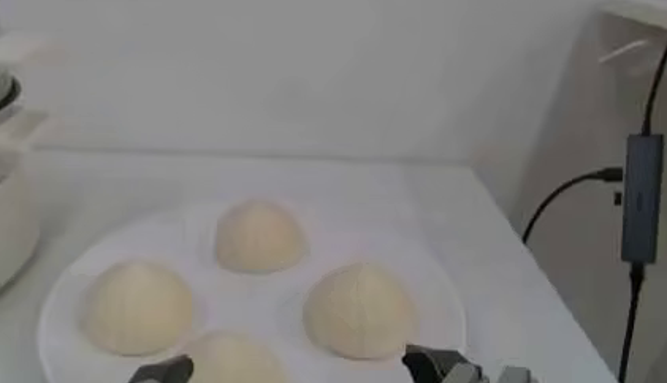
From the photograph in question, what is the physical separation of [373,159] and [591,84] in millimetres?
276

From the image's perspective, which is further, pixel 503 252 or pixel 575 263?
pixel 575 263

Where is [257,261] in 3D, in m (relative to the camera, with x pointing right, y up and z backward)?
(-0.070, -0.064, -0.468)

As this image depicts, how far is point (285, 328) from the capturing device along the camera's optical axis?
393 millimetres

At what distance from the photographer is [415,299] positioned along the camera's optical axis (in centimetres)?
41.5

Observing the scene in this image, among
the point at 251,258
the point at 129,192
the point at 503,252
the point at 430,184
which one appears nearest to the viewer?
the point at 251,258

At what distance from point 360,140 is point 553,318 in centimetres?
35.8

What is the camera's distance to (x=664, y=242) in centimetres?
67.4

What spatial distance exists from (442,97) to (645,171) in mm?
257

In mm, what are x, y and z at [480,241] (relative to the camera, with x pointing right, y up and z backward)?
(147, -52, -547)

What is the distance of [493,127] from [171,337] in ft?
1.670

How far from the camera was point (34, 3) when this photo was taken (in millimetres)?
621

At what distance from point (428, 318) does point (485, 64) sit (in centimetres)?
39.1

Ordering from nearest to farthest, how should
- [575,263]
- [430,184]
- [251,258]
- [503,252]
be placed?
1. [251,258]
2. [503,252]
3. [430,184]
4. [575,263]

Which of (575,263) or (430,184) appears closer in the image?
(430,184)

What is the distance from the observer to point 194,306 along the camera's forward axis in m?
0.402

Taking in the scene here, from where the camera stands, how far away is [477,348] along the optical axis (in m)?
0.396

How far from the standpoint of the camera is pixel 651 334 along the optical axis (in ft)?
2.341

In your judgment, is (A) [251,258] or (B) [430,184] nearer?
(A) [251,258]

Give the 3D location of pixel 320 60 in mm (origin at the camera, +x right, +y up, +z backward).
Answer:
(-18, 161, -668)

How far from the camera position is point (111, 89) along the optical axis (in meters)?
0.672

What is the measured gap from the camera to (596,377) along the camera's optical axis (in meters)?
0.378

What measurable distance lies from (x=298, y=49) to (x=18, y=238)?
0.392m
